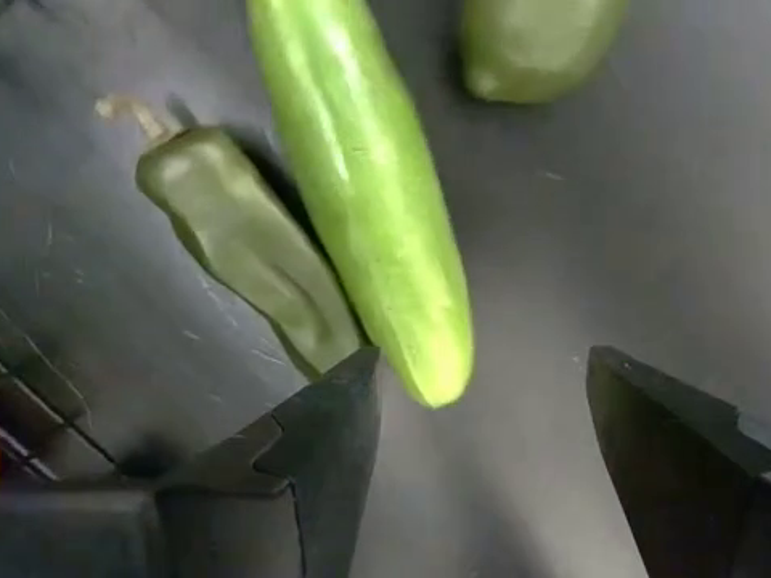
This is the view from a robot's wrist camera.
Question: would moving the green pepper located at (243,238) left put more distance between it and the gripper? Answer in JSON.
Answer: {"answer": true}

Question: If the cucumber located at (349,129) marks the destination, how far should the green pepper located at (243,238) travel left/right, up/down and forward/back as the camera sees it? Measure in millimetres. No need to be exact. Use signs: + is right and down and forward. Answer in JSON.
Answer: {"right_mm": 39, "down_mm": -35, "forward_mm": -9}

